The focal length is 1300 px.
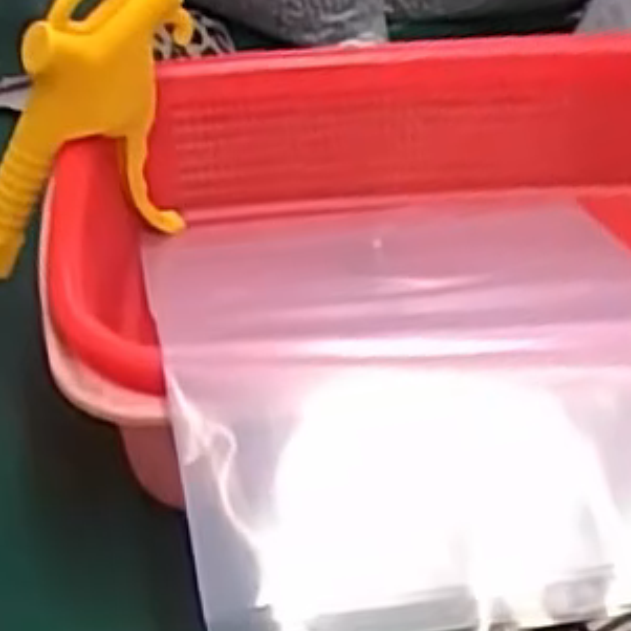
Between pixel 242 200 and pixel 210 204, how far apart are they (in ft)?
0.05

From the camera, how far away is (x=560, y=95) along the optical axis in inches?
22.63

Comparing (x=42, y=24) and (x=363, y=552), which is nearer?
(x=363, y=552)

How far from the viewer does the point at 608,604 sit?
370 mm

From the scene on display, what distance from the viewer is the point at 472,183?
59.2 cm

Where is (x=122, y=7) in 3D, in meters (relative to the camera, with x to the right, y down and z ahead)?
(-0.072, -0.115, 0.475)

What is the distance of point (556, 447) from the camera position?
391mm

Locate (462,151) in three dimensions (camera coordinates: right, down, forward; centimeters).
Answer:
(6.6, -7.3, 58.7)

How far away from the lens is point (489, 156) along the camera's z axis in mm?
588

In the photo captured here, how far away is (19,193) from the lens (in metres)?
0.51

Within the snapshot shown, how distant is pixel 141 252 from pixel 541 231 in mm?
174

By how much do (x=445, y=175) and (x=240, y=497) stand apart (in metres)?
0.25

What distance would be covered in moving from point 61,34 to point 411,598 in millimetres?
238

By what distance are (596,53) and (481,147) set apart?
64mm

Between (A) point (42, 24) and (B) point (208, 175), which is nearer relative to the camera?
(A) point (42, 24)

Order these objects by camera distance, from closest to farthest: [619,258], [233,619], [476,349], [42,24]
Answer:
[233,619], [476,349], [42,24], [619,258]

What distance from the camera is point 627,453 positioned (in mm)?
385

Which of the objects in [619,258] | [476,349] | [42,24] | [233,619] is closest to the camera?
[233,619]

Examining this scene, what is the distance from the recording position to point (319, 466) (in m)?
0.39

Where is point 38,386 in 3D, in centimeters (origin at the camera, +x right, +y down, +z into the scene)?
(-11.6, 3.0, 54.5)

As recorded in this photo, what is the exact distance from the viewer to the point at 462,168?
590mm

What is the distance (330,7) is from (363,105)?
18.5 cm

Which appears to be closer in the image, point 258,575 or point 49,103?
point 258,575
